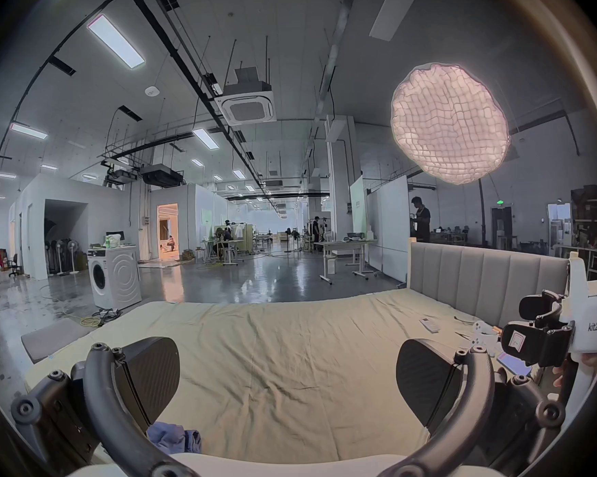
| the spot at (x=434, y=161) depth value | 112.9 cm. |
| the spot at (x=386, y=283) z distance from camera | 309.1 cm. |
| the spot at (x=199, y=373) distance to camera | 48.8 cm. |
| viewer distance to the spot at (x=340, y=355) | 62.8 cm. |
